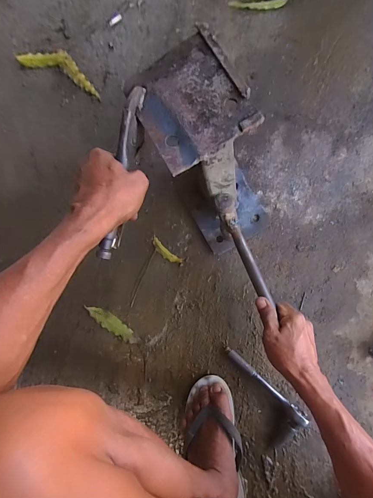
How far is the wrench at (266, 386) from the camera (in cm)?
53.3
